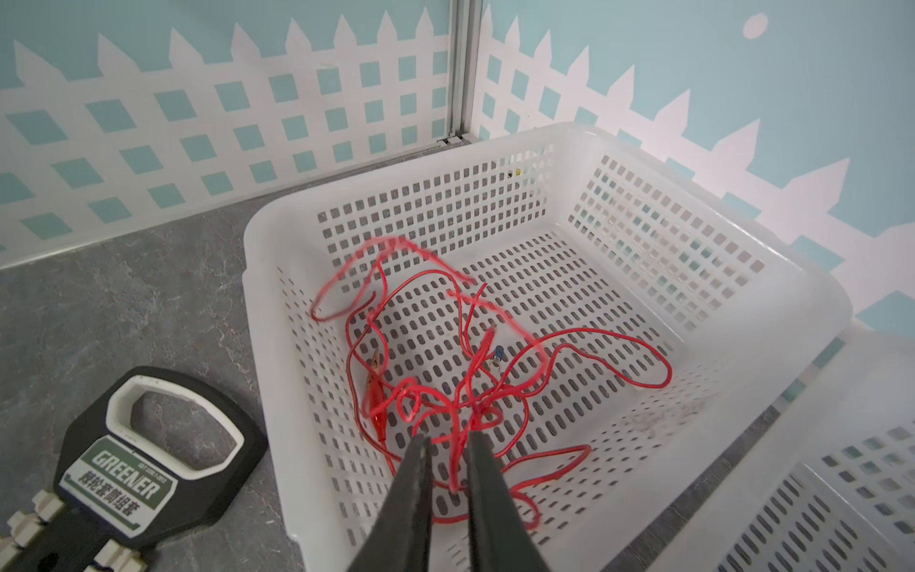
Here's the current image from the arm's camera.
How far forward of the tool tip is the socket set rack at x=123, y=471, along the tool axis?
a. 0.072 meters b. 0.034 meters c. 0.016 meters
a
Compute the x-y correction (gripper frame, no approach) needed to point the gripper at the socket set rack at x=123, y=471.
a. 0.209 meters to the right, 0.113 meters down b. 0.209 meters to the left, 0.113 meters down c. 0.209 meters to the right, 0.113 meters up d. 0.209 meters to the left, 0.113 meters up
b
